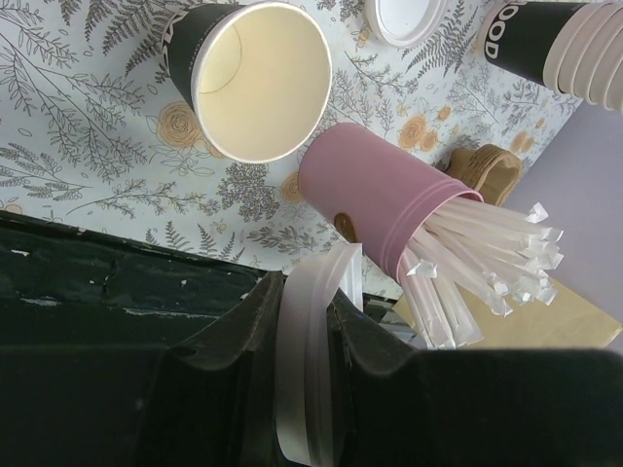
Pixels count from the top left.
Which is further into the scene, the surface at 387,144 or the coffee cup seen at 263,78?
the surface at 387,144
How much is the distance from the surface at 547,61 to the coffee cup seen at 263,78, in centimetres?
30.2 centimetres
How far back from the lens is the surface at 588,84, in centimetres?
35.9 centimetres
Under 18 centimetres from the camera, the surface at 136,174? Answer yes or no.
no
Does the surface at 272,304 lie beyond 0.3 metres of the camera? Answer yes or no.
no
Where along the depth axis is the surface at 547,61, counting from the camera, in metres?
0.383 metres
